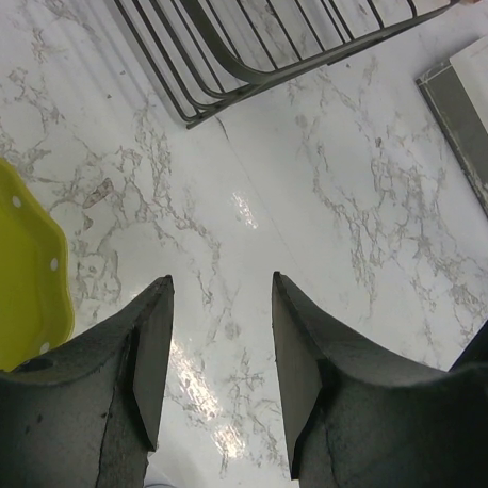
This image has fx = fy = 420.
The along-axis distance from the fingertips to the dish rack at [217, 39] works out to 5 inches.
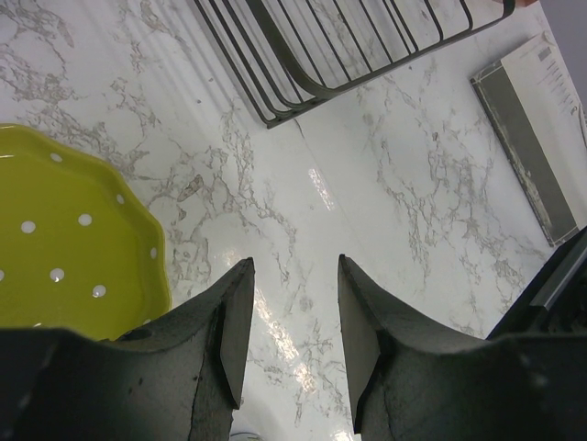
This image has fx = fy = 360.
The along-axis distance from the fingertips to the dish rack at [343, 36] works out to 12 inches.
